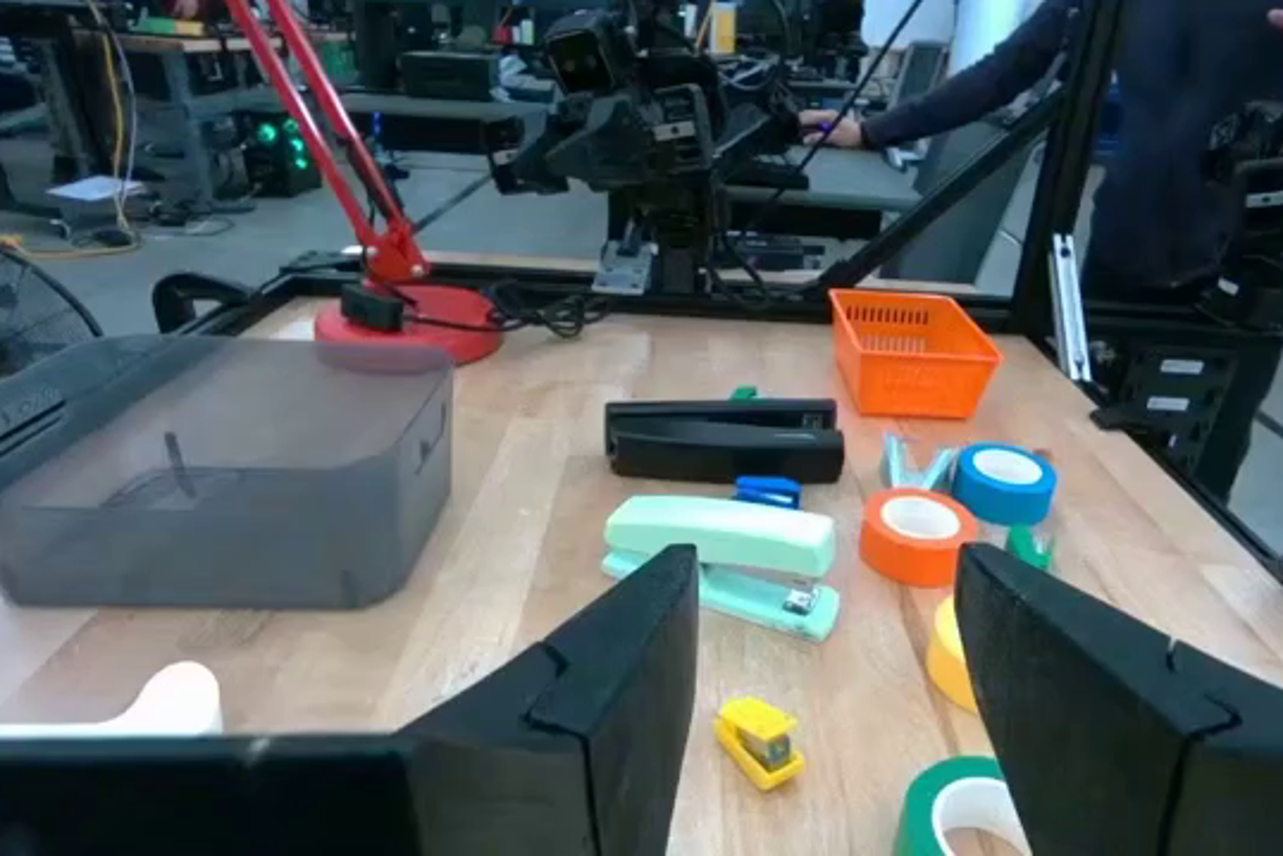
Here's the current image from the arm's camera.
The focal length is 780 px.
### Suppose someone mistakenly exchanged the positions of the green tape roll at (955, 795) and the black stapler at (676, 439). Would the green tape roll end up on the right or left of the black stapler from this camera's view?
Left

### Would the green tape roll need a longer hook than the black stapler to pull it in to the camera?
No

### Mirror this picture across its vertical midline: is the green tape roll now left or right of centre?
Left

